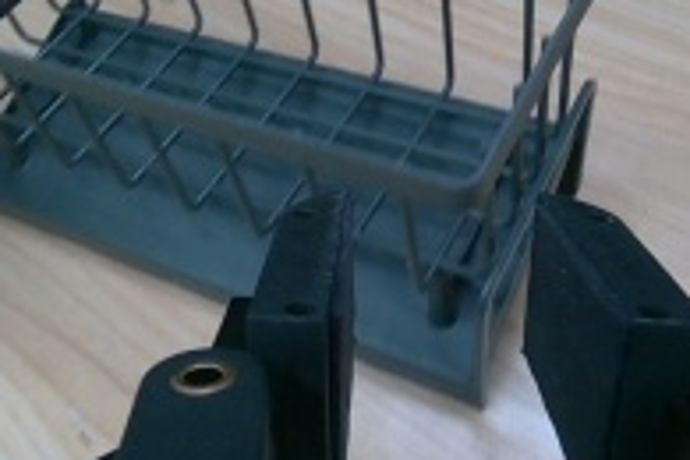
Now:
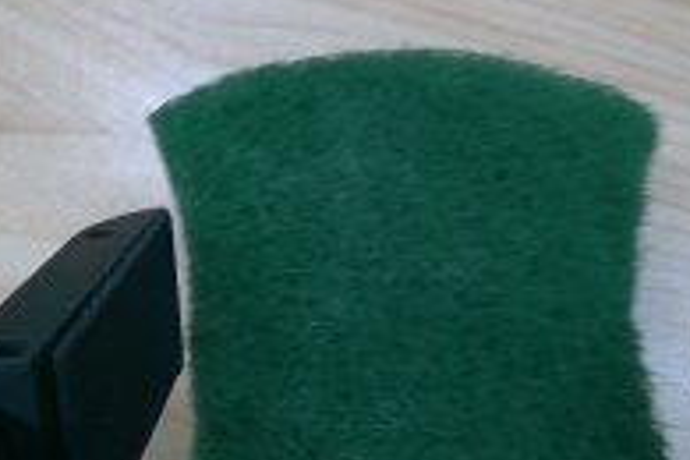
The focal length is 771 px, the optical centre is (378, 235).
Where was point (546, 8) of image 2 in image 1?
out of view
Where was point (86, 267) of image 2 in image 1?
on the gripper
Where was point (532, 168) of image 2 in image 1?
out of view
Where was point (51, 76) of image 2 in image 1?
out of view
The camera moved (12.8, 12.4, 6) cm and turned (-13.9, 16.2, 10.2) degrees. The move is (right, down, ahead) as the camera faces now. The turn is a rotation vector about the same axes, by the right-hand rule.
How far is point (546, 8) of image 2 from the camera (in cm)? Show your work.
Match in image 1: out of view, so can't triangulate
Estimated depth ≈ 15.5 cm
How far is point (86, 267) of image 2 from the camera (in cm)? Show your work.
Match in image 1: it moves with the camera, so can't triangulate
Estimated depth ≈ 8.3 cm
